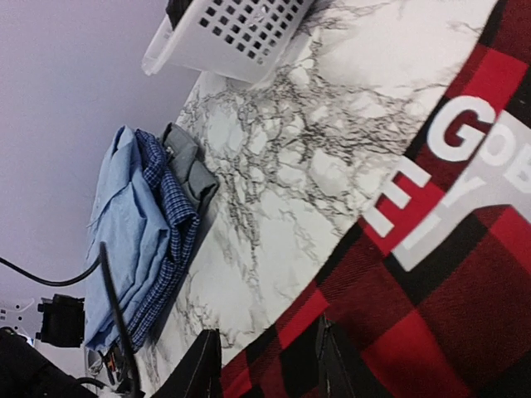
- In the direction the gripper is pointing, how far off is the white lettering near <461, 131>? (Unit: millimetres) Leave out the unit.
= 43
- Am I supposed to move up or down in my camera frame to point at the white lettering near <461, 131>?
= up
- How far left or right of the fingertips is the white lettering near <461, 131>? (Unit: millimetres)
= 90 to the right
